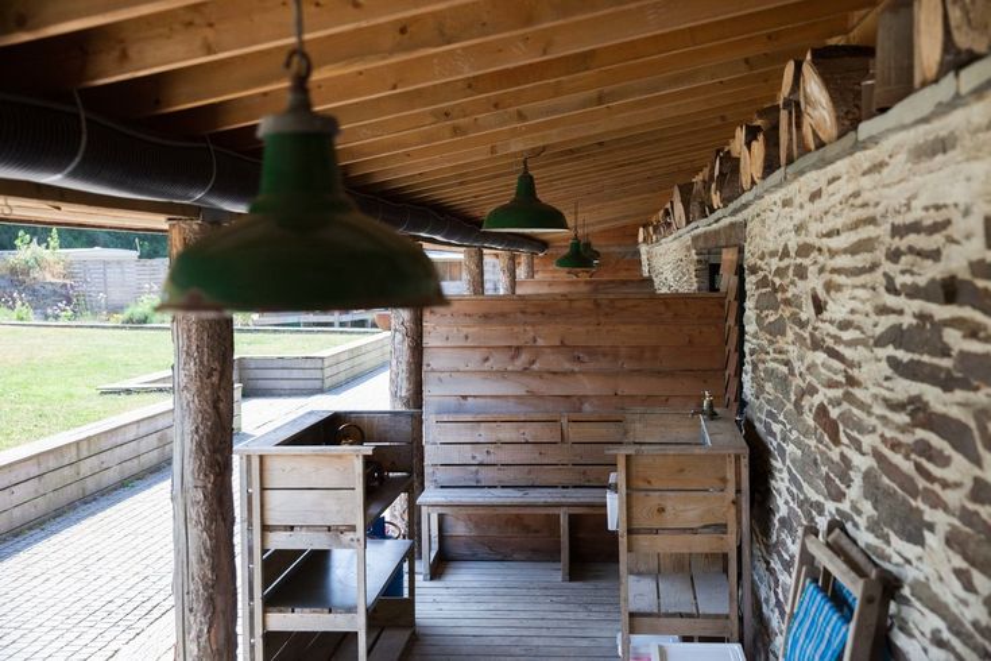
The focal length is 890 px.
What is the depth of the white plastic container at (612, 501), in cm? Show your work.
Opposite edges: (612, 472), (611, 531)
True size ~ 40.7 cm
Apparent size = sqrt((612 - 611)**2 + (531 - 472)**2) = 59 px
Depth = focal length * true size / apparent size = 890 * 40.7 / 59 = 613.9 cm
